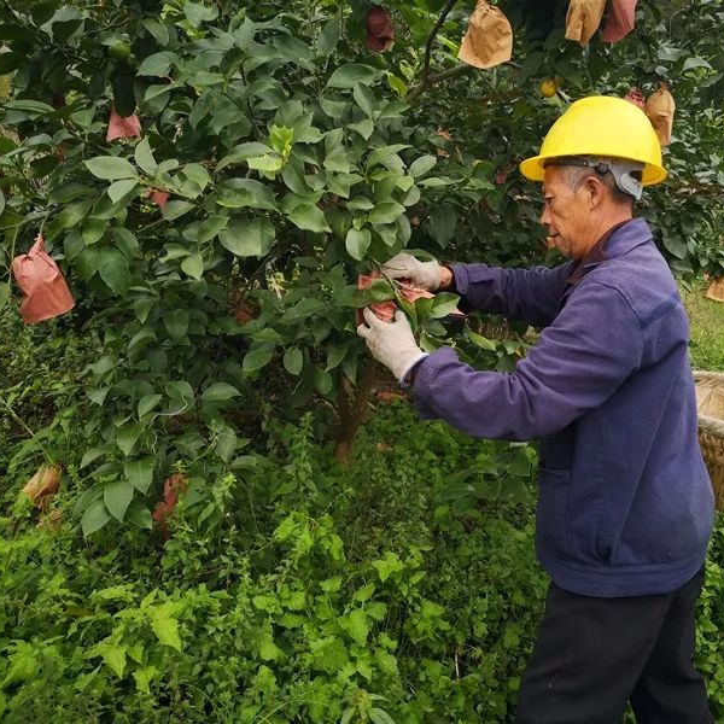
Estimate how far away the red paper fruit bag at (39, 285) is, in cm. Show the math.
Endpoints: (35, 239), (67, 313)
Real span ≈ 15.8 cm
Span in pixels = √((67 - 35)² + (313 - 239)²) = 81 px
Focal length ≈ 710 px
Distance from the camera = focal length · real span / span in pixels = 710 · 15.8 / 81 = 138.5 cm
